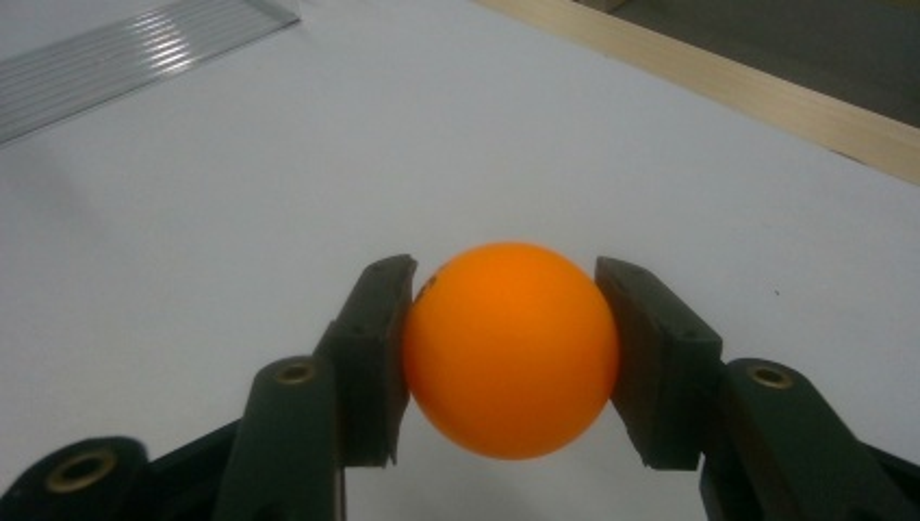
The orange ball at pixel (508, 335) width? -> about 3.6 centimeters
